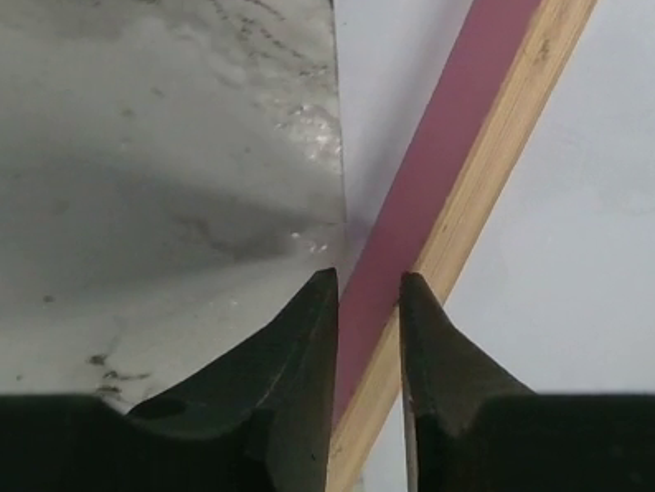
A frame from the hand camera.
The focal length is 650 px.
Question: Taking depth into account, what's the distance between the surface at (164, 30) and the surface at (78, 119)? In meters, please.
Answer: 0.023 m

Question: Taking depth into account, what's the distance between the surface at (433, 274) and the surface at (136, 149)? In meters, please.
Answer: 0.074 m

Question: Taking depth into account, what's the distance between the surface at (314, 71) and the surface at (2, 96)? In meters, please.
Answer: 0.058 m

Question: Which is the more faraway one, the surface at (276, 154) or the surface at (2, 96)?
Answer: The surface at (276, 154)

Question: Checking: how far is the surface at (136, 149) from my camera right now? In meters, please.
Answer: 0.130 m

Question: At what distance from the camera does the surface at (433, 274) appear? In meters, please.
Answer: 0.158 m

Question: How far does the camera sit from the surface at (78, 119)? In meters, please.
Answer: 0.123 m

